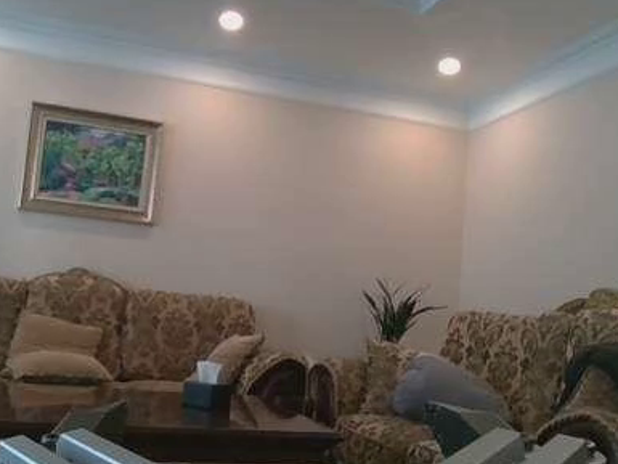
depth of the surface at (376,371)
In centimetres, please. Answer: I'd say 284.5 cm.
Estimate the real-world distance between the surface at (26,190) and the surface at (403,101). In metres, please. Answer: Somewhere around 2.657 m.
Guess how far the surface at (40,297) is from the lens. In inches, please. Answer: 131.5 in, roughly.
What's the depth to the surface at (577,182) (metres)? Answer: It's 3.745 m away.
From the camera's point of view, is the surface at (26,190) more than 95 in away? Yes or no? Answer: Yes.
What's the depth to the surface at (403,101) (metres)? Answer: 4.659 m from the camera.
